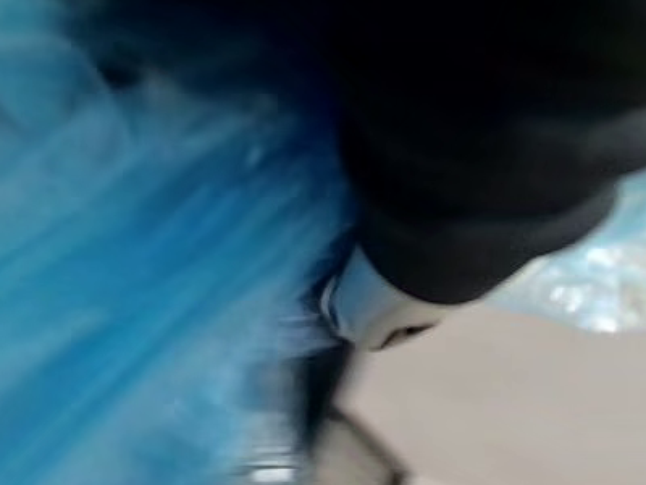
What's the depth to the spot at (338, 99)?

7.7 cm.

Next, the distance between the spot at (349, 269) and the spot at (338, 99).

3.1 cm.

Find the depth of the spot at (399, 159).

6.4 cm.

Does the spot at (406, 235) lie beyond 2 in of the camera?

Yes.

